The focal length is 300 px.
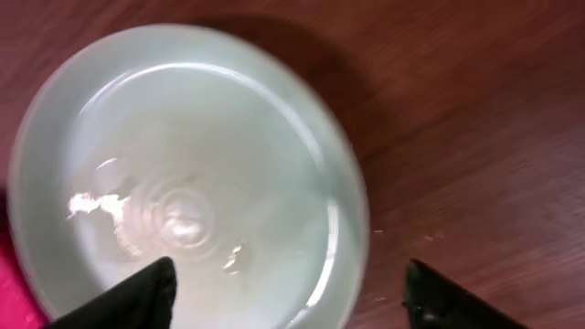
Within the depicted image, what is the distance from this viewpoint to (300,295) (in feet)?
0.501

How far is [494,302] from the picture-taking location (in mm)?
135

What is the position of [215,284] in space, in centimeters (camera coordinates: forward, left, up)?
(16.6, 4.2, -6.8)

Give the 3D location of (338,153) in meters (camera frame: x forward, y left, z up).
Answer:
(0.124, -0.020, 0.004)

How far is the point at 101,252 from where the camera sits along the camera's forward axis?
178 mm

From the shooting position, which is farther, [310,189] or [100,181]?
[100,181]

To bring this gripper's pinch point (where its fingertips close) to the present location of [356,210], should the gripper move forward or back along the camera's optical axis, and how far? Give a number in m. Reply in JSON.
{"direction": "forward", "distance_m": 0.032}

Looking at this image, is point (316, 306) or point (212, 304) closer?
point (316, 306)

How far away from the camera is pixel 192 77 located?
0.483 ft

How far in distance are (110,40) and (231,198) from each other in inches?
3.73

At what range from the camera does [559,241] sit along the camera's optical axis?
0.411ft

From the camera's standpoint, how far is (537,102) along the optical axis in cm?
12.0

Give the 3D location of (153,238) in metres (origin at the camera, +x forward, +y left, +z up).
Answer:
(0.171, 0.079, -0.043)

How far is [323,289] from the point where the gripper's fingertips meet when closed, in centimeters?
6.0

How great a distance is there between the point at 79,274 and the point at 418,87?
21.0cm

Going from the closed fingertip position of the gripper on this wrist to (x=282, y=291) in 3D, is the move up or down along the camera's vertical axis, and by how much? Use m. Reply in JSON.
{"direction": "down", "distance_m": 0.032}

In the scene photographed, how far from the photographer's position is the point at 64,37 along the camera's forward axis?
0.567 ft

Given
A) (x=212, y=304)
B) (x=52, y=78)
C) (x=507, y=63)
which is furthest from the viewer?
(x=212, y=304)

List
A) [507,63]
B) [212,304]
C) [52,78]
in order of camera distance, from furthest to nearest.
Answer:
[212,304], [52,78], [507,63]

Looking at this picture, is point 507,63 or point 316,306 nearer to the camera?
point 507,63

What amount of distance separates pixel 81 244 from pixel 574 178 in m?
0.251

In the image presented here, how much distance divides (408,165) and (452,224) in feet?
0.110

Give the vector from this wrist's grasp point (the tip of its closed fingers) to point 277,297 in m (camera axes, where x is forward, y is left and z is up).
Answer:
(0.062, 0.006, -0.036)

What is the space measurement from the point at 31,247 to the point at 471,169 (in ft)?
0.748

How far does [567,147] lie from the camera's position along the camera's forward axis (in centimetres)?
12.0

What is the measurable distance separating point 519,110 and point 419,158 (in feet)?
0.143

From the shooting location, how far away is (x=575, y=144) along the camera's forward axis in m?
0.119
